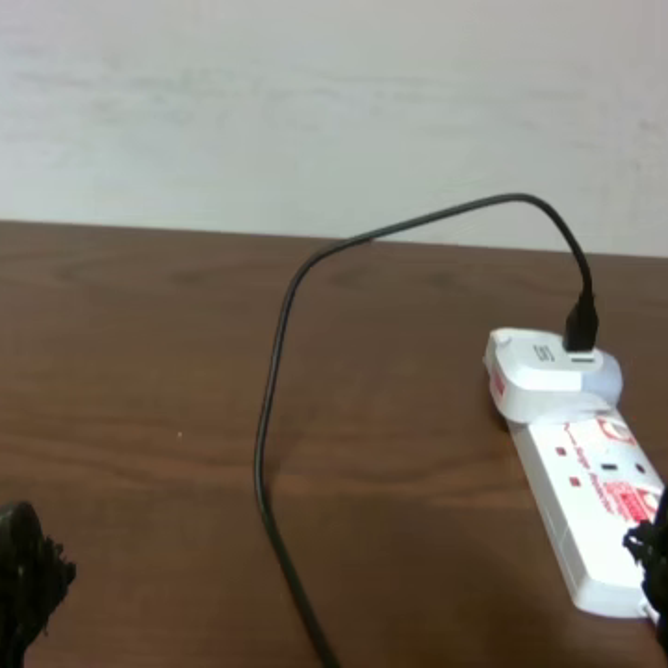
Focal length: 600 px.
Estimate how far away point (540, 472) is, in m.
0.314
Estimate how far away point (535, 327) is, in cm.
46.7
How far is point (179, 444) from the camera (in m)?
0.341
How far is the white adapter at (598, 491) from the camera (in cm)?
30.2
